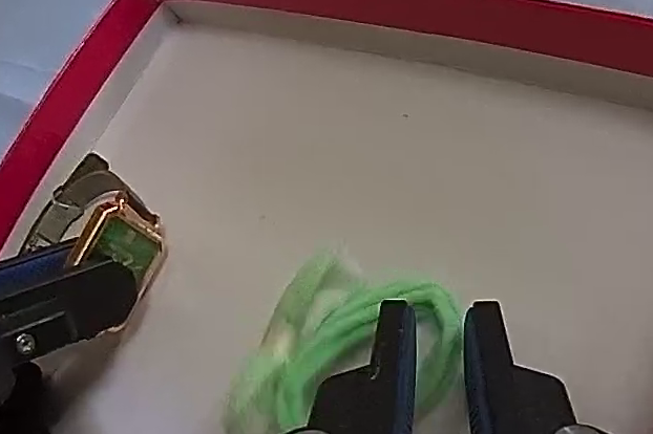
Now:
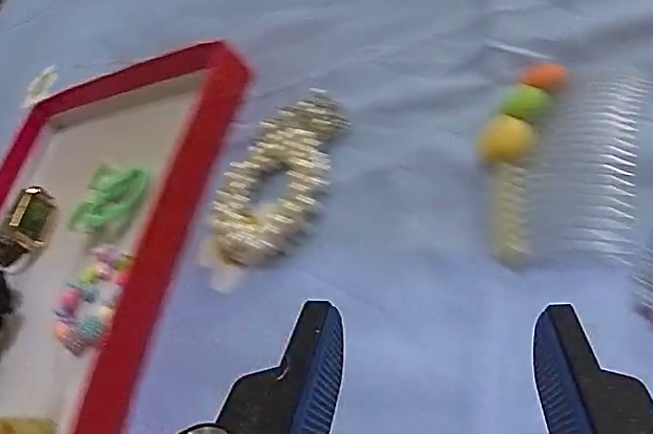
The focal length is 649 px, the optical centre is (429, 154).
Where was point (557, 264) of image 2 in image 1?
out of view
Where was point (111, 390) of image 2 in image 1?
out of view
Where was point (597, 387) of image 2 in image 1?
on the gripper
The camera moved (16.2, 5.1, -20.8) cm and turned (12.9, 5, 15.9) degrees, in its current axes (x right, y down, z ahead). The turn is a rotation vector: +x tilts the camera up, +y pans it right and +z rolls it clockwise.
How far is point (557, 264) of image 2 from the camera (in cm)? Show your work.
Match in image 1: out of view, so can't triangulate
Depth ≈ 20.3 cm
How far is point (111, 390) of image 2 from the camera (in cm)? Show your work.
Match in image 1: out of view, so can't triangulate
Depth ≈ 23.5 cm
